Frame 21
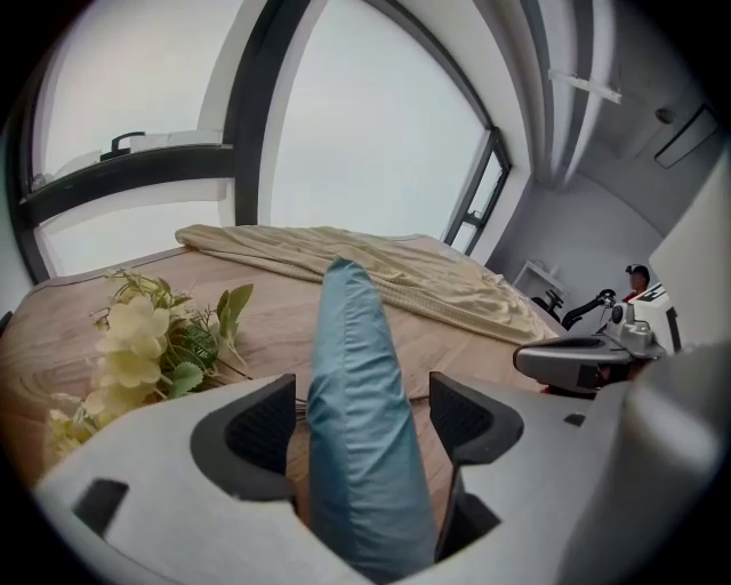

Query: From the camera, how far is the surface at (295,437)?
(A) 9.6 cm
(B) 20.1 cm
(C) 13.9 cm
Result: A
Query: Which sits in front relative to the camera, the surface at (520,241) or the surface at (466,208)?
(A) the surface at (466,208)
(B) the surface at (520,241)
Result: A
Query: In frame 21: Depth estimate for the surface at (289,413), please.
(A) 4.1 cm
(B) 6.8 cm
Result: B
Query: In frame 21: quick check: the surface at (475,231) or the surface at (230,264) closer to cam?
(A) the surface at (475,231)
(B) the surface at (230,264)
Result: B
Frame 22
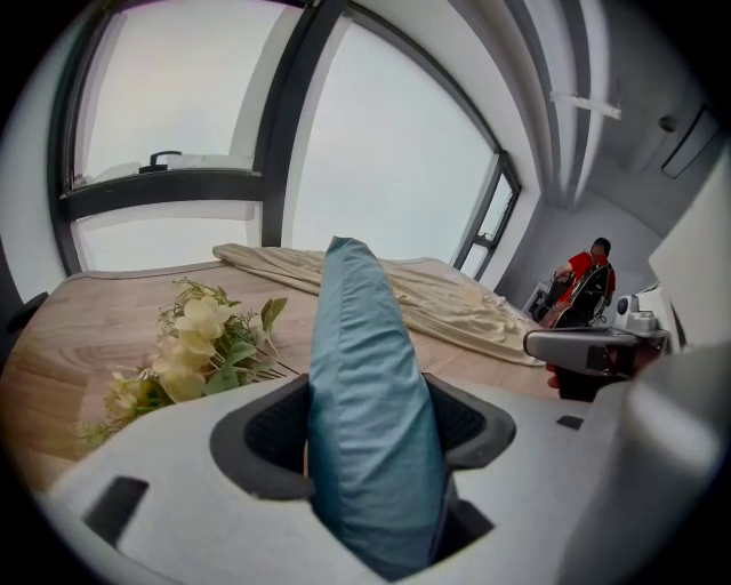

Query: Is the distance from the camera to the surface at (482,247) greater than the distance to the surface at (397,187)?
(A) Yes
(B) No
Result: A
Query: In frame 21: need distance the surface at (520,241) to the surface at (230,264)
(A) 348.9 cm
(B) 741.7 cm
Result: A
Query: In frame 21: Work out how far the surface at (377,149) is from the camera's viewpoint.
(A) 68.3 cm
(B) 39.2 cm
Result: A
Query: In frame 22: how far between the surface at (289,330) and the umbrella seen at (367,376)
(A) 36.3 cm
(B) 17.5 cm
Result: B
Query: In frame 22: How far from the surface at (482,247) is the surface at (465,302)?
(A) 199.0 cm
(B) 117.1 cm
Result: A
